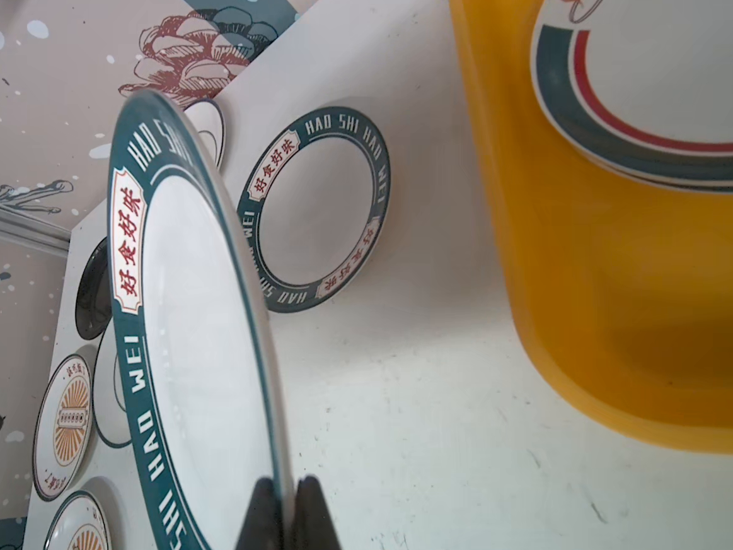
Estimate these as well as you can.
- What depth would a depth sensor at the camera report for the yellow plastic bin at (536,275), in centimeters?
= 21.9
- Work out how far the point at (265,1) is from the camera's viewpoint. Measure in centimeters.
= 46.9
- Find the depth of the point at (333,342). Measure in centimeters.
= 33.8
- depth check: the point at (516,17) vs the point at (80,31), which is farther
= point at (80,31)
- Now determine: the point at (723,148) or the point at (304,84), which is farther from the camera?
= point at (304,84)
- Guess how far the point at (483,365) is from the lens. Measure in centimeters.
= 27.6
- How much distance lies between the yellow plastic bin at (536,275) and the point at (483,365), point to point, in centimeters?
= 7.7
- What is the Euclidean distance between the point at (333,342) and the point at (723,148), in centimeters?
= 24.3
